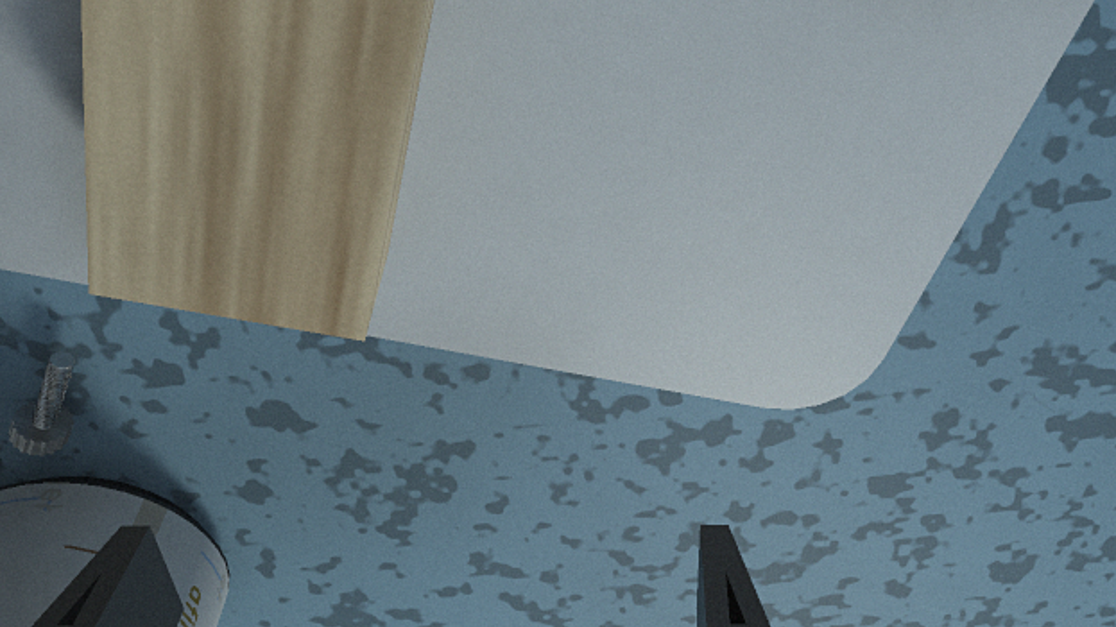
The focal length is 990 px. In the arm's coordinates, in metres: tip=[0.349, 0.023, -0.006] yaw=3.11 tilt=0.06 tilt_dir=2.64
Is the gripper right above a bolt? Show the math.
Bolt: at (47, 412)
Spot straight below the gripper: (476, 265)
Gap right in the image ≈ -0.076 m
Gap up in the image ≈ -0.024 m
Image right, in the arm's axes = (cos(yaw), sin(yaw)) = (cos(3.11), sin(3.11)) = (-1.000, 0.032)
Image up, in the arm's axes = (-sin(yaw), cos(yaw)) = (-0.032, -1.000)
Move = gap right × image right + gap up × image up = -0.076 × (-1.000, 0.032) + (-0.024) × (-0.032, -1.000) = (0.077, 0.022) m
Goal = tip + move = (0.349, 0.023) + (0.077, 0.022) = (0.426, 0.045) m
Distance to move = √(0.077² + 0.022²) = 0.080 m
Lined up (within 0.02 m)? 0.080 ≥ 0.02, so no
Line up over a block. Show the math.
Block: at (248, 85)
Spot straight below the gripper: (476, 265)
Gap right in the image ≈ -0.021 m
Gap up in the image ≈ 0.046 m
Image right, in the arm's axes = (cos(yaw), sin(yaw)) = (cos(3.11), sin(3.11)) = (-1.000, 0.032)
Image up, in the arm's axes = (-sin(yaw), cos(yaw)) = (-0.032, -1.000)
Move = gap right × image right + gap up × image up = -0.021 × (-1.000, 0.032) + 0.046 × (-0.032, -1.000) = (0.020, -0.047) m
Goal = tip + move = (0.349, 0.023) + (0.020, -0.047) = (0.369, -0.024) m
Distance to move = √(0.020² + (-0.047)²) = 0.051 m
Already lined up (within 0.02 m)? 0.051 ≥ 0.02, so no
